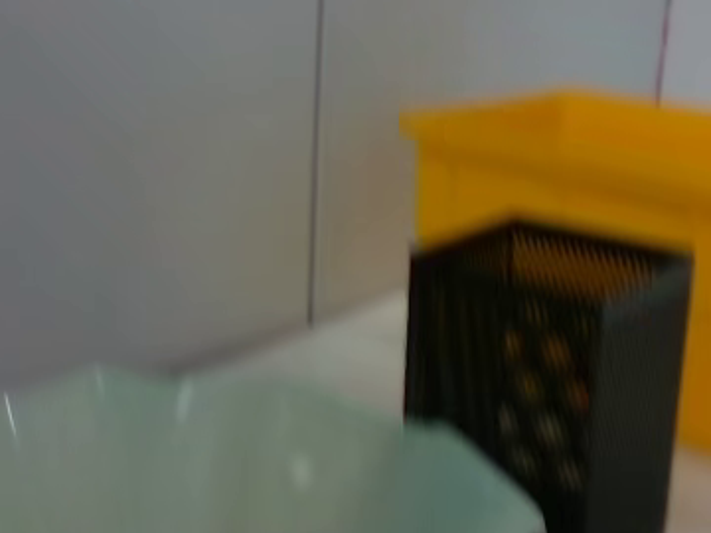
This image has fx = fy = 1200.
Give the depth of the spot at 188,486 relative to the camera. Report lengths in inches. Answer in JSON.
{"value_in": 16.7}
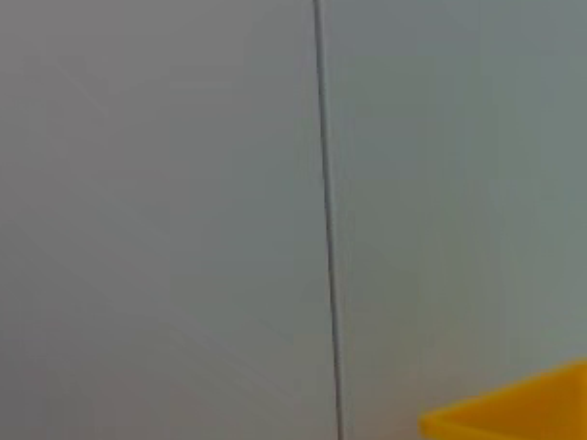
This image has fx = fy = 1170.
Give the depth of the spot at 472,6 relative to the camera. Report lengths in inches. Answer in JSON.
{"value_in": 26.6}
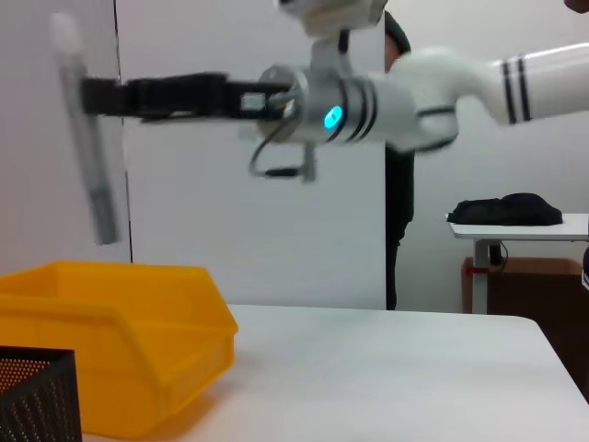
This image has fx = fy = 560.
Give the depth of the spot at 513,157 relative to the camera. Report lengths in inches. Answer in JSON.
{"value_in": 97.4}
